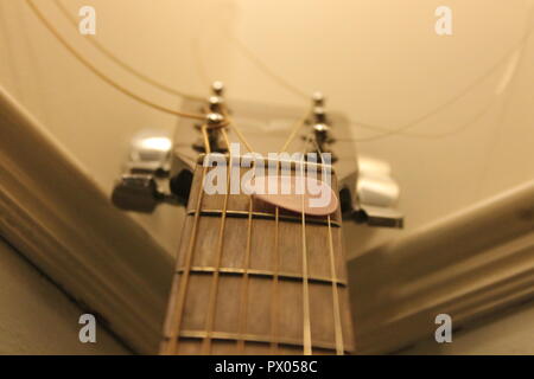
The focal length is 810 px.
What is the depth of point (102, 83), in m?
0.348
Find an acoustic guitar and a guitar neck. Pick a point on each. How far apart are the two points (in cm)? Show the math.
Acoustic guitar: pixel (255, 232), depth ≈ 24.7 cm
Guitar neck: pixel (256, 278), depth ≈ 23.4 cm
Offset across the image ≈ 1.3 cm
Depth offset = 24.7 - 23.4 = 1.3 cm
Straight-line distance = √(offset across the image² + depth offset²) = √(1.3² + 1.3²) = 1.8 cm
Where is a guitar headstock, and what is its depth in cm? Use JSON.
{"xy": [261, 136], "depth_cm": 32.8}
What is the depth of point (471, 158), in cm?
35.4
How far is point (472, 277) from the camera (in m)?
0.305
